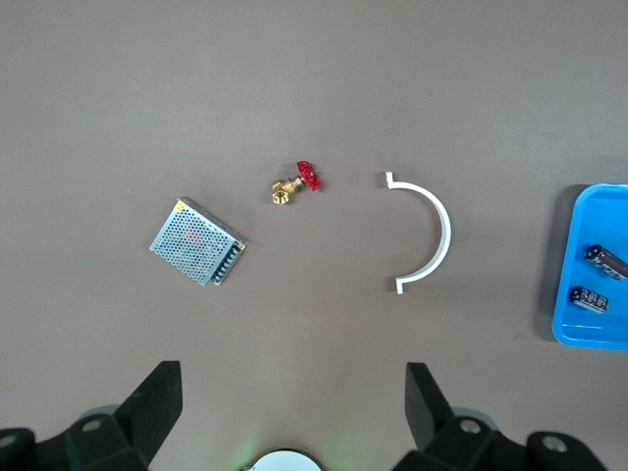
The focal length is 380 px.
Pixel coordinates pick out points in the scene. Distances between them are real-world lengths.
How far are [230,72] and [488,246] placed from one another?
19.70 inches

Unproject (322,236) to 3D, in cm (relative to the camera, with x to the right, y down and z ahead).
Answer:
(0.9, -0.5, 63.6)

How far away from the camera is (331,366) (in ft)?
2.225

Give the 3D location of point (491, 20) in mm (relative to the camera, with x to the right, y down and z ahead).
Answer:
(258, -325, 558)

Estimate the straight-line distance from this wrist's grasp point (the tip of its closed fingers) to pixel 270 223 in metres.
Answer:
0.485

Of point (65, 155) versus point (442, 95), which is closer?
point (442, 95)

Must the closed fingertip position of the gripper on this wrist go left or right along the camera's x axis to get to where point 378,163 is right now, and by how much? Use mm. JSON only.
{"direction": "right", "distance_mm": 108}

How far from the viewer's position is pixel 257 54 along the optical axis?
1.924 feet

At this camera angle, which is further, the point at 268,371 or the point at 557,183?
the point at 268,371

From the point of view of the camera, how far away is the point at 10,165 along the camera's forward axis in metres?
0.641

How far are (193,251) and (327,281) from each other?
0.743ft

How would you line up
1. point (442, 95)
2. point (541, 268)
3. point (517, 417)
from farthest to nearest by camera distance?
point (517, 417), point (541, 268), point (442, 95)

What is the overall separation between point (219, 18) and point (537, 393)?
820 millimetres

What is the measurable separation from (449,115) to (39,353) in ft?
2.754

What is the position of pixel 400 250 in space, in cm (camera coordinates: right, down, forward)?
(13.9, 1.8, 63.2)

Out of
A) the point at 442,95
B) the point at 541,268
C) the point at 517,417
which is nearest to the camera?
the point at 442,95

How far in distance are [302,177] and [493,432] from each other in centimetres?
50.4

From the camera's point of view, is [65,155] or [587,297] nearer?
[587,297]

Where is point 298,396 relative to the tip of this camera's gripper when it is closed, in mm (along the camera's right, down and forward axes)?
(-23, 225, 529)

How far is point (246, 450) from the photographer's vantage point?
72.1 cm

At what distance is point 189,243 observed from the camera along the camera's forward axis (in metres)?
0.618

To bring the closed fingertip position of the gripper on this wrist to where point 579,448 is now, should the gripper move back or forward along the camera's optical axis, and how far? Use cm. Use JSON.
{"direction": "back", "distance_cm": 7.0}

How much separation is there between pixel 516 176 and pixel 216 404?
25.89 inches

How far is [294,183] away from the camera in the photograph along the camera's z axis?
0.591m

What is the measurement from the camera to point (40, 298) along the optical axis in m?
0.684

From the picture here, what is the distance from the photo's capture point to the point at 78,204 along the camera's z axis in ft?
2.125

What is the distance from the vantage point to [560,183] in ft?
1.957
